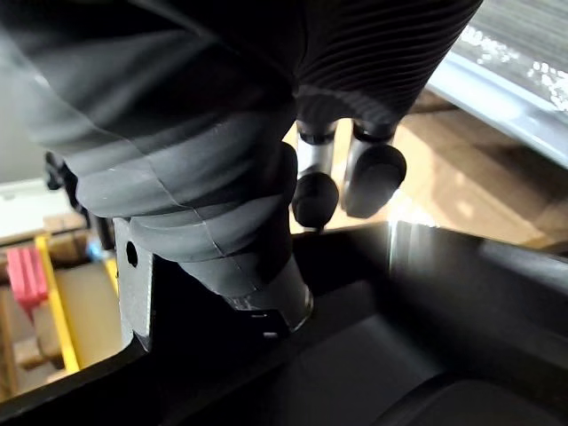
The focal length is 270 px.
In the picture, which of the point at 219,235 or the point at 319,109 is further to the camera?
the point at 319,109

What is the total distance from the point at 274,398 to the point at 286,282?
0.189 feet

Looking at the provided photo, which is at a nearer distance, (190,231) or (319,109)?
(190,231)

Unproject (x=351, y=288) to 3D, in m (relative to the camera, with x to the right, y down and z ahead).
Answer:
(0.046, 0.040, 0.167)

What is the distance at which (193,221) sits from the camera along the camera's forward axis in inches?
2.44

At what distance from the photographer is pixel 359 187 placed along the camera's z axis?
0.404 feet

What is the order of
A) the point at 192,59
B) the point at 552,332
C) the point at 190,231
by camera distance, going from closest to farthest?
the point at 192,59
the point at 190,231
the point at 552,332

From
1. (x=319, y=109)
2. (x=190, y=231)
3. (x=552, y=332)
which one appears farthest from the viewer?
(x=552, y=332)

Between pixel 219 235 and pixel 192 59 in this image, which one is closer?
pixel 192 59

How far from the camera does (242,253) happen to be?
0.07m

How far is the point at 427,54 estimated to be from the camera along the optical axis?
0.07m

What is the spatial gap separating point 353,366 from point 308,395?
0.108 ft

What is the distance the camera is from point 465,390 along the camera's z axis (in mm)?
144

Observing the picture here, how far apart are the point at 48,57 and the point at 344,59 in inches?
2.59

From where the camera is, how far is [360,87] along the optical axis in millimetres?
86

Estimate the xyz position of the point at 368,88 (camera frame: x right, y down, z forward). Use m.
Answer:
(0.029, -0.044, 0.086)

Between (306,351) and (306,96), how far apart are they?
0.11 metres

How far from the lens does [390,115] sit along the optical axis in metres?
0.10

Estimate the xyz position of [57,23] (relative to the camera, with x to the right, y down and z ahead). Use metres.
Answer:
(-0.028, -0.025, 0.033)

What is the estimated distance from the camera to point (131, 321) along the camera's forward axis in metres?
0.09

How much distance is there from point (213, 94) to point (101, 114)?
1.8 cm

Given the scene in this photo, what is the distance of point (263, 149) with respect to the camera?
56 millimetres
